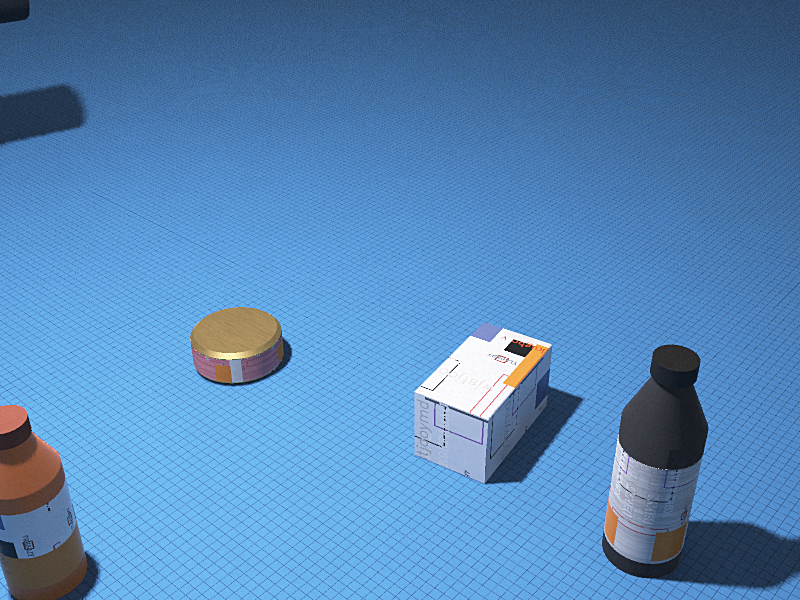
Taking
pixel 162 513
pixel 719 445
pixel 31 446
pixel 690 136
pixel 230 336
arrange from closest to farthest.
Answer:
pixel 31 446
pixel 162 513
pixel 719 445
pixel 230 336
pixel 690 136

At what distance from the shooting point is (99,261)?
3.502ft

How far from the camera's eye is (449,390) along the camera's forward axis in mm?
755

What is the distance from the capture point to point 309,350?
3.017 feet

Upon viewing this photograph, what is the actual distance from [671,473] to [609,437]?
0.184 meters

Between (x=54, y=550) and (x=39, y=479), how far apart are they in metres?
0.060

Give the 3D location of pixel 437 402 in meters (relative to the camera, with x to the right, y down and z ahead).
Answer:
(0.030, 0.081, 0.747)

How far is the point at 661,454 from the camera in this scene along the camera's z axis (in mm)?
618

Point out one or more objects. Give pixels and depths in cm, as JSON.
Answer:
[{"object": "can", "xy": [237, 345], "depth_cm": 86.6}]

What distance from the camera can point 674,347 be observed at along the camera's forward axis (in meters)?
0.621

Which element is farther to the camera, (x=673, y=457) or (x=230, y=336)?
(x=230, y=336)

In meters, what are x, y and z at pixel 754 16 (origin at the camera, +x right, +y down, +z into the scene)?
(0.701, -0.561, 1.878)

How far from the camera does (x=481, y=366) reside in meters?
0.783

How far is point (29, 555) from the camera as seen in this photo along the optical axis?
25.12 inches

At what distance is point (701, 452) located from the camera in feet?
2.066

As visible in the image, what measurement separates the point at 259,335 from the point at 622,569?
385 millimetres

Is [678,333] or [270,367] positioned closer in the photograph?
[270,367]

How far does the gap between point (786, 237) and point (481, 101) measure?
0.552 meters
